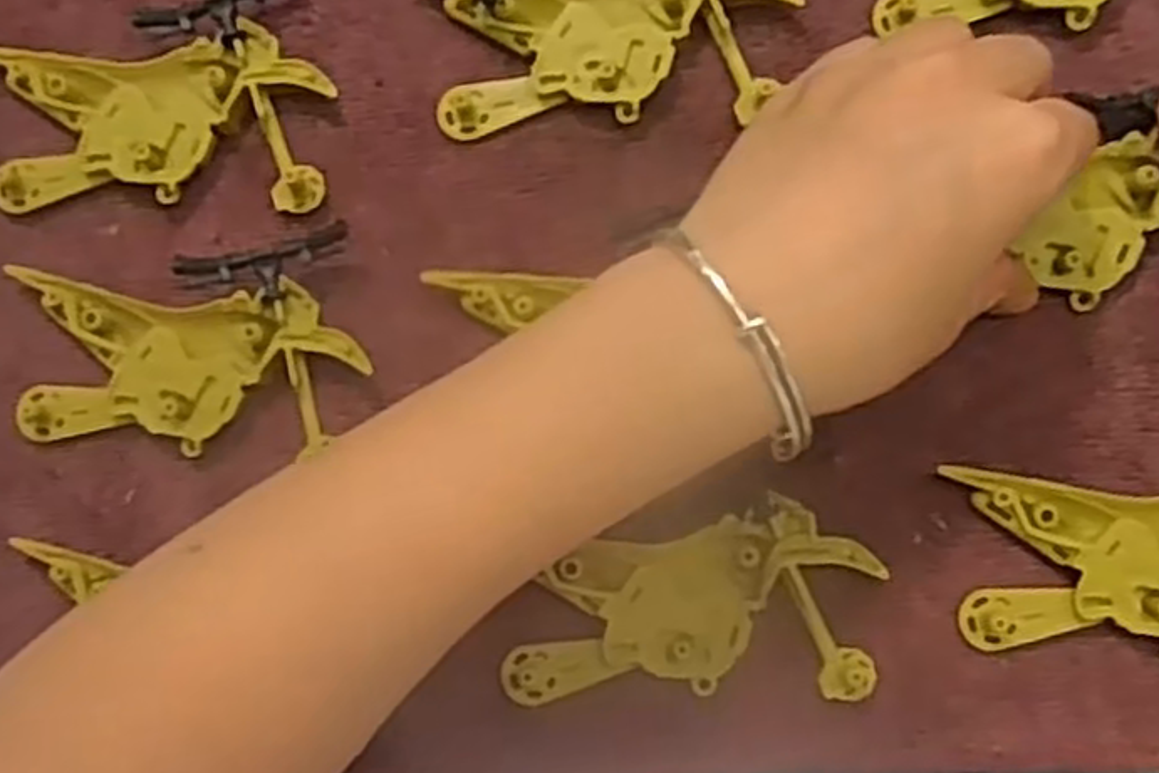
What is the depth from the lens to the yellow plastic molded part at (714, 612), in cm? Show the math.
Edge pixels: (501, 668), (875, 663)
Real size parallel to the image plane ≈ 10.1 cm
Size in the image = √((875 - 501)² + (668 - 663)²) = 374 px
Focal length ≈ 1150 px
Distance = focal length × real size / size in the image = 1150 × 10.1 / 374 = 31.1 cm
